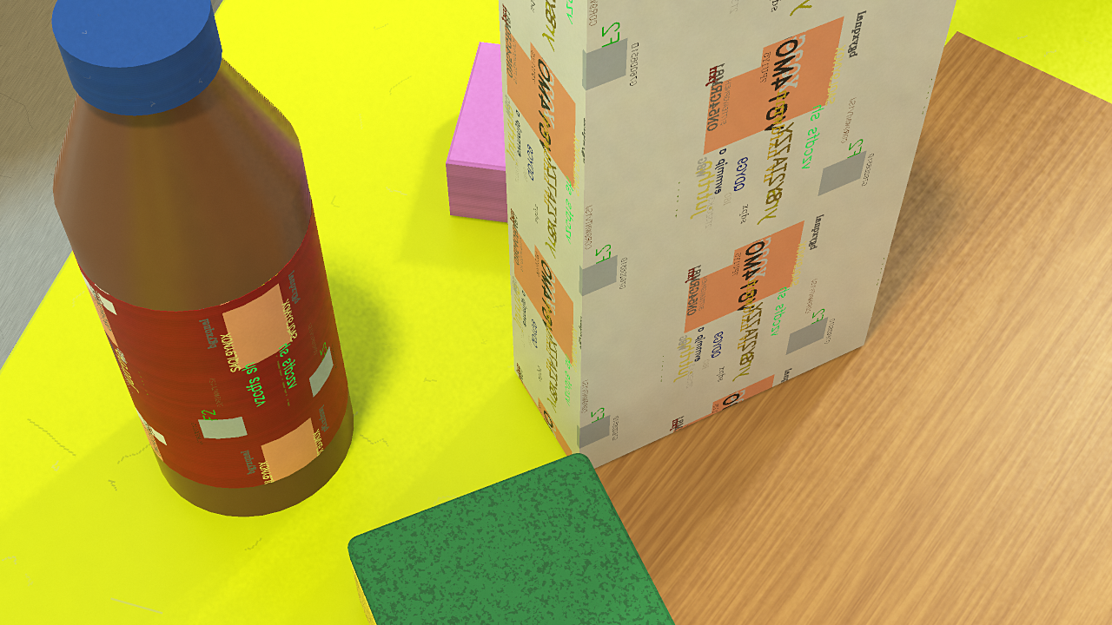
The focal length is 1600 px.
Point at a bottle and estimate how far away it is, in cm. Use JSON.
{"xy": [201, 255], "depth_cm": 32.7}
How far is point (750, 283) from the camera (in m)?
0.385
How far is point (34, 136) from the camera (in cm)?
156.4
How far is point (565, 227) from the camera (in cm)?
34.6
